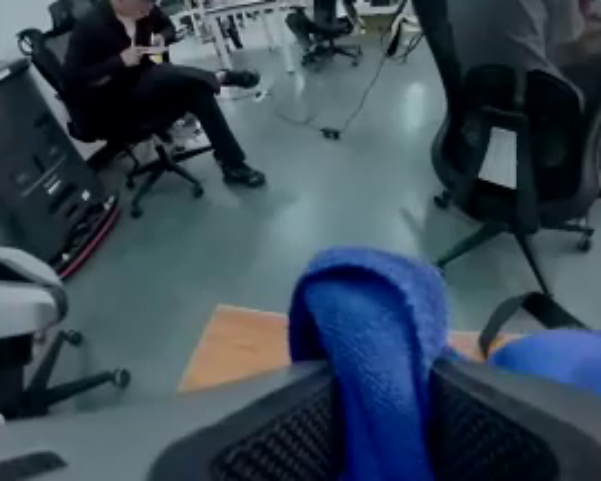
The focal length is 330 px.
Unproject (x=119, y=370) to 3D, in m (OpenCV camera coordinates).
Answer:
(-0.664, 0.472, 1.185)

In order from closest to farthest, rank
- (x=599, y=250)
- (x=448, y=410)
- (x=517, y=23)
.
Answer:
(x=448, y=410)
(x=517, y=23)
(x=599, y=250)

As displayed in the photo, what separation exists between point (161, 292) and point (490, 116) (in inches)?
55.67

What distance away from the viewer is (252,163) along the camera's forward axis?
203.8 cm

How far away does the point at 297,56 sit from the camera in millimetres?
3320

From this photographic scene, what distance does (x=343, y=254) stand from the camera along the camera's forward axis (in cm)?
10.9

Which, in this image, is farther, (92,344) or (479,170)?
(92,344)

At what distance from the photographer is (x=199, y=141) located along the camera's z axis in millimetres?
2398

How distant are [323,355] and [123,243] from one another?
1922 mm

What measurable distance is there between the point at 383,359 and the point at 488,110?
765mm

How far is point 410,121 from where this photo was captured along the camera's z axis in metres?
1.98

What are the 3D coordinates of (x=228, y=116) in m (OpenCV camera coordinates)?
(-0.607, -0.974, 2.632)

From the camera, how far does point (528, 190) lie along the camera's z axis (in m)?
0.70

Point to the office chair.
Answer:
(530, 59)

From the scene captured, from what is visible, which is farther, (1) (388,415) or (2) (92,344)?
(2) (92,344)

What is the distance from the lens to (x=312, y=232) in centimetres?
150.4

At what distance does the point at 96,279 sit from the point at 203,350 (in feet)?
5.18

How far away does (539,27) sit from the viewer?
0.46 m
